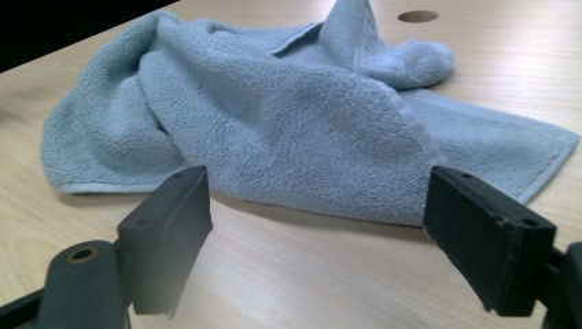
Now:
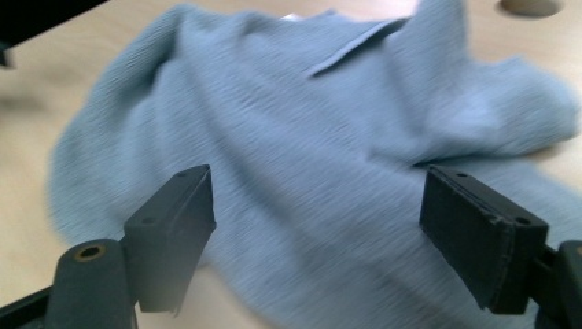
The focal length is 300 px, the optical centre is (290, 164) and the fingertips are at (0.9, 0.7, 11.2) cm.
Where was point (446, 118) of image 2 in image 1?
[366, 61]
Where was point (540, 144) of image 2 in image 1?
[433, 76]
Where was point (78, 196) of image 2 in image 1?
[71, 153]
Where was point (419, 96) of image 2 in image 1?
[344, 49]
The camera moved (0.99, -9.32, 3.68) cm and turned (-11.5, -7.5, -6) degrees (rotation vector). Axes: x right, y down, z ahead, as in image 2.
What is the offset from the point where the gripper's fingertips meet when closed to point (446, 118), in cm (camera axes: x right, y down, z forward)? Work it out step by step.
In image 1: (366, 61)
Lens distortion: small
With the camera's turn undone = (366, 61) rotated by (11.5, 7.5, 6) degrees = (435, -7)
Shift in y = -7 - 118 = -125 px
Pixels from centre = -7 - 164 = -171 px
Depth = (focal length × move down - pixels from centre × move ahead) / shift = (300 × (-9.32) - (-171) × 3.68) / (-125) = (-2796 - (-629.28)) / (-125) = -2166.72 / (-125) = 17.3 cm
Right of the camera ≈ 9.1 cm
Down from the camera ≈ -2.7 cm
From the fingertips = (right, down, depth) - fingertips = (9.1, -2.7, 17.3) - (0.9, 0.7, 11.2) = (8.2, -3.4, 6.1) cm
Between the fingers? no
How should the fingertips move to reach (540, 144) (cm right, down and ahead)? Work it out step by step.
In image 1: (433, 76)
Lens distortion: small
With the camera's turn undone = (433, 76) rotated by (11.5, 7.5, 6) degrees = (513, 16)
Shift in y = 16 - 144 = -128 px
Pixels from centre = 16 - 164 = -148 px
Depth = (focal length × move down - pixels from centre × move ahead) / shift = (300 × (-9.32) - (-148) × 3.68) / (-128) = (-2796 - (-544.64)) / (-128) = -2251.36 / (-128) = 17.6 cm
Right of the camera ≈ 14.8 cm
Down from the camera ≈ -1.2 cm
From the fingertips = (right, down, depth) - fingertips = (14.8, -1.2, 17.6) - (0.9, 0.7, 11.2) = (13.9, -1.9, 6.4) cm
Between the fingers? no
